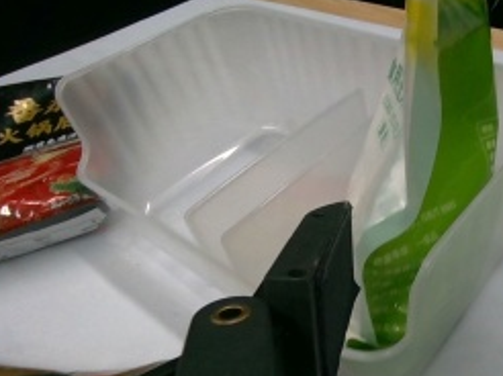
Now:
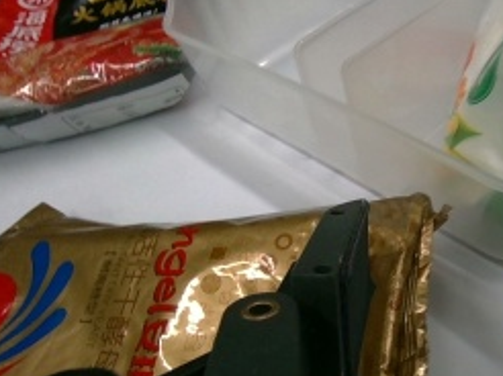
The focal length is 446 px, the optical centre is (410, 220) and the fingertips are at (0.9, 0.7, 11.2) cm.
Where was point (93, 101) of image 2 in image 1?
[8, 237]
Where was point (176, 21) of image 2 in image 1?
[91, 167]
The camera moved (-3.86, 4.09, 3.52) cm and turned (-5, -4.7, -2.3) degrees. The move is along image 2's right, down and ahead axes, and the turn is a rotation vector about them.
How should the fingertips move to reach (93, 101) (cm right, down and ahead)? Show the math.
Match in image 1: (8, 237)
Lens distortion: small
Corrected for the turn = (8, 237) rotated by (5, 4.7, 2.3) degrees = (70, 184)
Shift in y = 184 - 101 = 83 px
Pixels from centre = 184 - 220 = -36 px
Depth = (focal length * move down - pixels from centre * move ahead) / shift = (446 * 4.09 - (-36) * 3.52) / 83 = (1824.14 - (-126.72)) / 83 = 1950.86 / 83 = 23.5 cm
Right of the camera ~ -16.9 cm
Down from the camera ~ -6.4 cm
From the fingertips = (right, down, depth) - fingertips = (-16.9, -6.4, 23.5) - (0.9, 0.7, 11.2) = (-17.8, -7.1, 12.3) cm
Between the fingers? no
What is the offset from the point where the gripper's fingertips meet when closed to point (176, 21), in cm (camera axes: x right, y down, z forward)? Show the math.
Match in image 1: (91, 167)
Lens distortion: small
Corrected for the turn = (91, 167) rotated by (5, 4.7, 2.3) degrees = (142, 119)
Shift in y = 119 - 21 = 98 px
Pixels from centre = 119 - 220 = -101 px
Depth = (focal length * move down - pixels from centre * move ahead) / shift = (446 * 4.09 - (-101) * 3.52) / 98 = (1824.14 - (-355.52)) / 98 = 2179.66 / 98 = 22.2 cm
Right of the camera = (x - centre x) * depth / focal length = (176 - 410) * 22.2 / 446 = -11.6 cm
Down from the camera = (y - centre y) * depth / focal length = (21 - 220) * 22.2 / 446 = -9.9 cm
From the fingertips = (right, down, depth) - fingertips = (-11.6, -9.9, 22.2) - (0.9, 0.7, 11.2) = (-12.5, -10.6, 11.0) cm
Between the fingers? no
